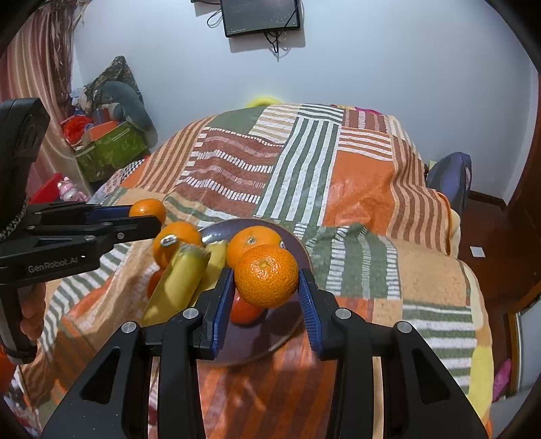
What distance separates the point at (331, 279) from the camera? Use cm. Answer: 21.6 centimeters
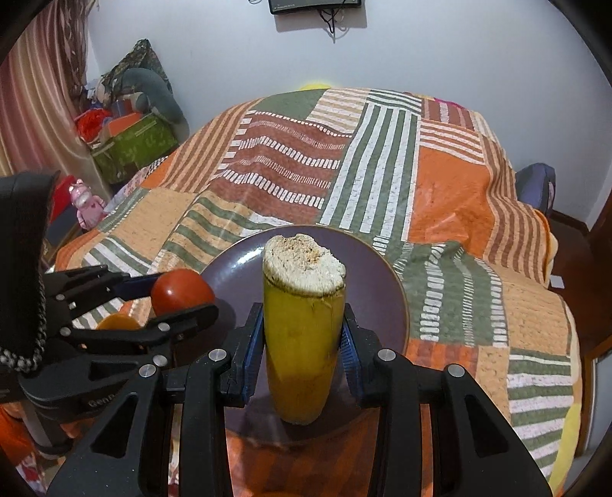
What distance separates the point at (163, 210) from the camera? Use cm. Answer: 32.2 centimeters
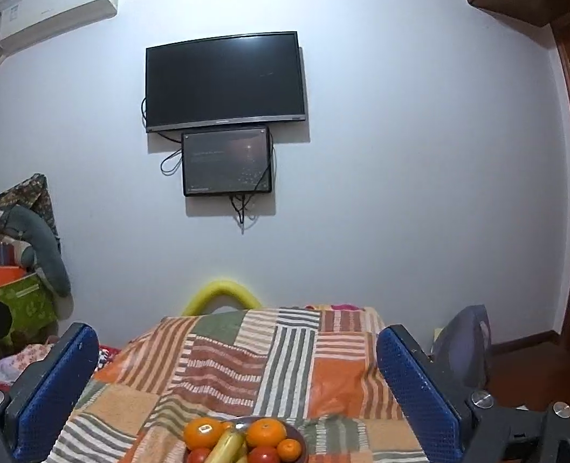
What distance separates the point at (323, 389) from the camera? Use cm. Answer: 60.4 centimeters
